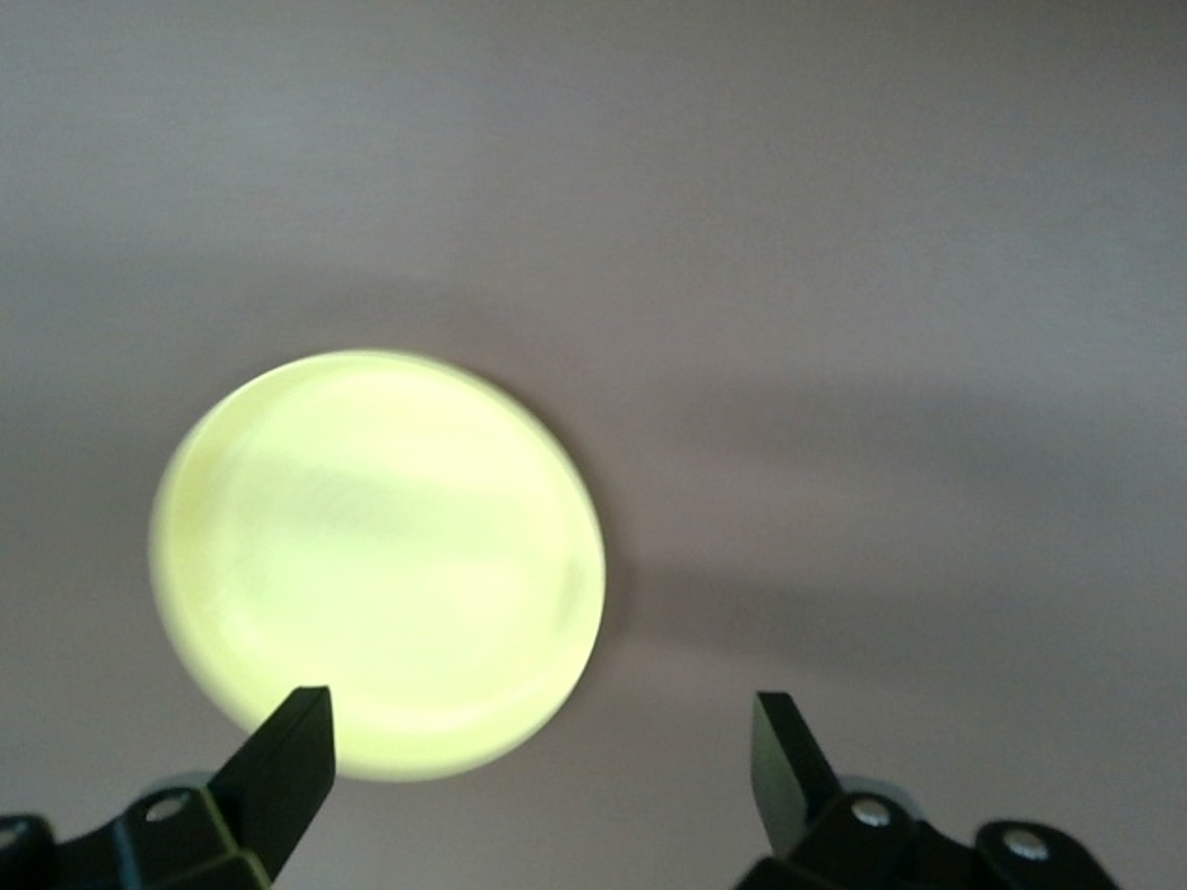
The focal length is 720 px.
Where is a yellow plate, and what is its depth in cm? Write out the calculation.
Location: (377, 533)
Opposite edges: (171, 464), (587, 657)
Size in pixels = √((587 - 171)² + (657 - 464)²) = 459 px
Physical size ≈ 18.7 cm
Depth = focal length × physical size / size in pixels = 720 × 18.7 / 459 = 29.3 cm
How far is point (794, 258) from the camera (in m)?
0.275
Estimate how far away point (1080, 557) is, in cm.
29.6
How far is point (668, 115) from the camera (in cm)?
26.6
